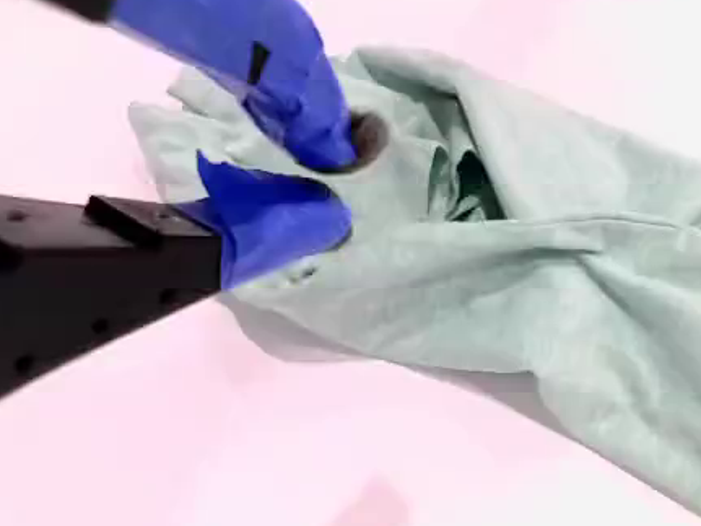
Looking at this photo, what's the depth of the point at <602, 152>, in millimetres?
Approximately 209 millimetres
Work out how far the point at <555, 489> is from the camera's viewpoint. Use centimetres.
Approximately 18.2 centimetres
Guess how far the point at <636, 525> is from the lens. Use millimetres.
Approximately 170 millimetres
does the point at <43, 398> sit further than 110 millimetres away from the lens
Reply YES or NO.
YES
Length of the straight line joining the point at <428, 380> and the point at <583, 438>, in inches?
Approximately 1.9 inches
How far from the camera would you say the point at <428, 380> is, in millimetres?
Approximately 212 millimetres
